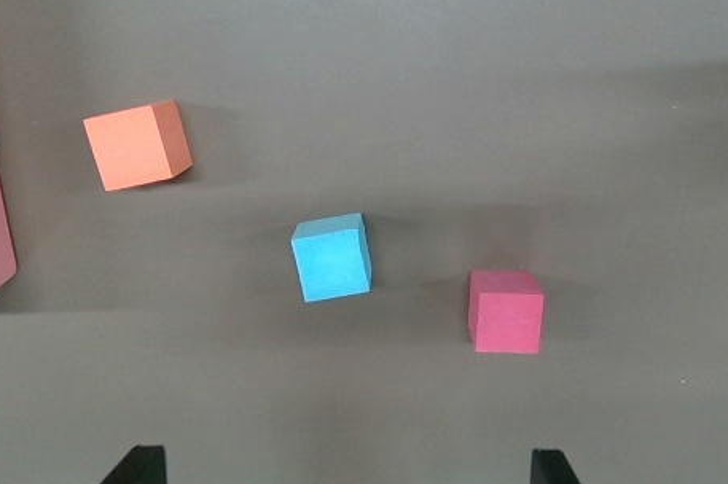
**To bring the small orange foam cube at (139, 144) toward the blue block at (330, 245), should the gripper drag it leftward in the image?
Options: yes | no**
no

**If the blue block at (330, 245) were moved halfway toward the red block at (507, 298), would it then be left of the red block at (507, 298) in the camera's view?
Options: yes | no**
yes

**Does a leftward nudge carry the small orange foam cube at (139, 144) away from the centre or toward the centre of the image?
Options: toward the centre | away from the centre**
away from the centre

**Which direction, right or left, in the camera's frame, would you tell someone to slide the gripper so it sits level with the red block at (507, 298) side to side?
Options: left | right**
right

